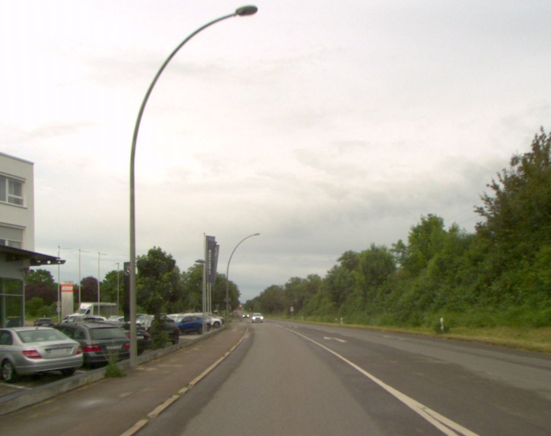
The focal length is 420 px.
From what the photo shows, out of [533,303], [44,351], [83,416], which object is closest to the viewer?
[83,416]

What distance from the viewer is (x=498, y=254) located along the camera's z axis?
77.4ft

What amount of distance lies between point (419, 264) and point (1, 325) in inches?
1297

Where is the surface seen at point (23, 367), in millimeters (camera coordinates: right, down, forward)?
(-6366, 3764, 10329)

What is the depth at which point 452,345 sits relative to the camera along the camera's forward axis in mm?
17523

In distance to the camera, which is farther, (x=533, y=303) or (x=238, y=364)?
(x=533, y=303)

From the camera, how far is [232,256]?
44.7 m

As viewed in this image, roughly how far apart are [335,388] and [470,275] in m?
21.2

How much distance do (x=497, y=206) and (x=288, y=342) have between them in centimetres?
1336

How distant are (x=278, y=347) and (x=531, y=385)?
12.6 m

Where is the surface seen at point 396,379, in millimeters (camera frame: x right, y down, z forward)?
(2875, 3756, 9204)

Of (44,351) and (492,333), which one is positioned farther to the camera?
(492,333)

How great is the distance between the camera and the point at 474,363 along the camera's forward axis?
11559 millimetres

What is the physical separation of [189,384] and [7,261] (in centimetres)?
2048

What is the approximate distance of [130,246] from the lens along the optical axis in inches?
461

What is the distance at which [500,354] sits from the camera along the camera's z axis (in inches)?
534

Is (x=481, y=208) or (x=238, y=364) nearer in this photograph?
(x=238, y=364)

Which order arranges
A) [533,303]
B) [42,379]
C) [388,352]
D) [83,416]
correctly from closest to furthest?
1. [83,416]
2. [42,379]
3. [388,352]
4. [533,303]

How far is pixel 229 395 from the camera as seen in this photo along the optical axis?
8310 millimetres

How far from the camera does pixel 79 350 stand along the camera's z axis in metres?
11.6

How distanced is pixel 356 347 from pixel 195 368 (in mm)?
8244

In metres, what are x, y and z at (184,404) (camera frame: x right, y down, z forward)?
(-1.74, 3.53, 7.52)

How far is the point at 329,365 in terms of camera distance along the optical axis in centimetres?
1226
